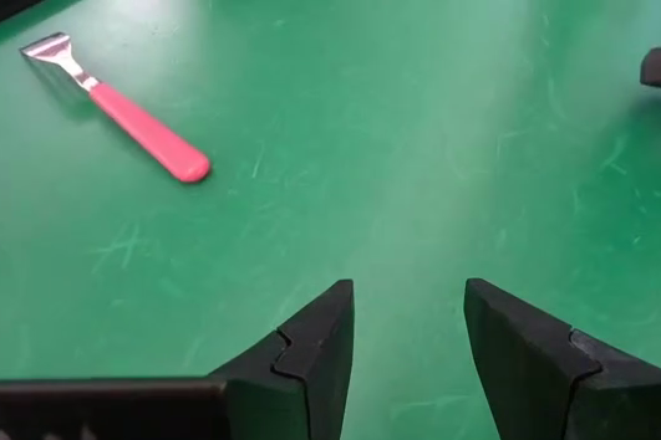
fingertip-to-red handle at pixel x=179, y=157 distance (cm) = 17.4
